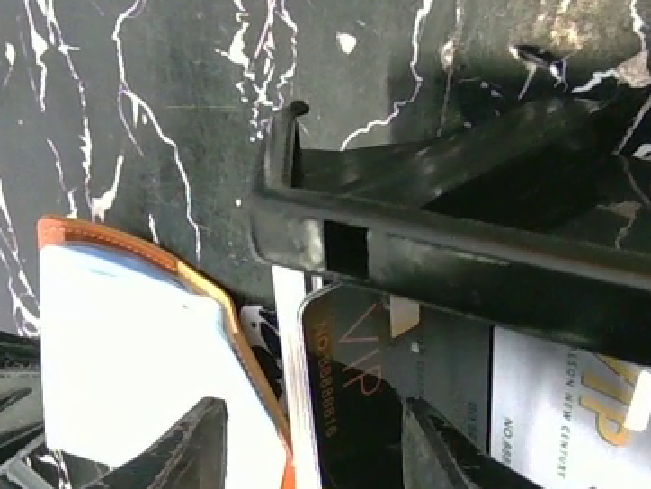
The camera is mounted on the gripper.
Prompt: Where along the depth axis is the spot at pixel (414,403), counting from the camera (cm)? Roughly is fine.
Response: About 14 cm

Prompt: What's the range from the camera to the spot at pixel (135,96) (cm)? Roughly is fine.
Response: About 23 cm

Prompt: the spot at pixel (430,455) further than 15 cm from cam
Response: No

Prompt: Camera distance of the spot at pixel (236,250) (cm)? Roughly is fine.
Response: About 22 cm

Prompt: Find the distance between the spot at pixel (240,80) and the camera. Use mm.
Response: About 198 mm

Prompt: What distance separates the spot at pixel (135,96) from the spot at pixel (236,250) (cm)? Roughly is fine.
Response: About 6 cm

